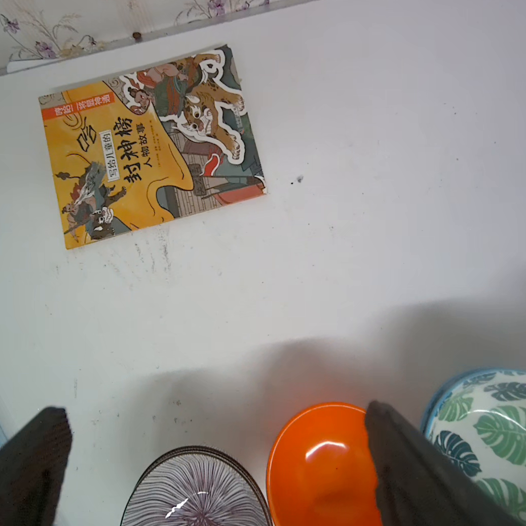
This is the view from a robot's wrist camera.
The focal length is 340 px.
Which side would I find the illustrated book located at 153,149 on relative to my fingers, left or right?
Confirmed: left.
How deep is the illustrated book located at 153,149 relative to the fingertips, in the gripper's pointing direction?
That'd be 0.318m.
